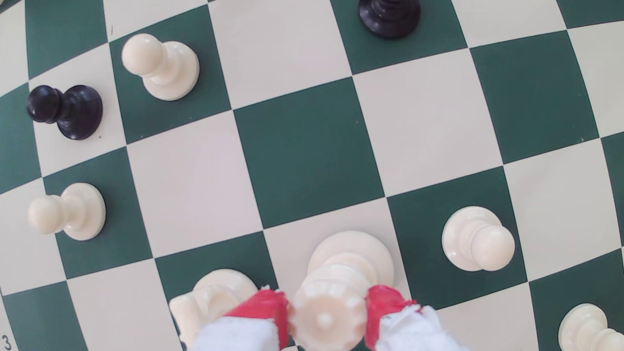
### Find the distance between the point at (590,75) and the camera. I need it in m. Roughly is fine.
0.15

### Work out how far the point at (98,67) is from the camera's viewpoint. I need it in m. Roughly is fine.
0.16

### How far does the point at (621,113) lie from the point of view of this shot, in m? Roughly is fine.
0.14

### What is the depth value of the point at (453,304), in m? Roughly is fine.
0.15

### I want to know how far the point at (589,23) is from the camera. I need it in m. Roughly is fine.
0.15

### Quick check: how far is the point at (453,304) from the point at (589,23), in m? Roughly is fine.
0.10

### How far is the point at (590,75) from the point at (487,327), in m? Roughly is fine.
0.09

### Is the gap between the camera and the point at (346,204) smaller than 0.2m? Yes or no?
yes

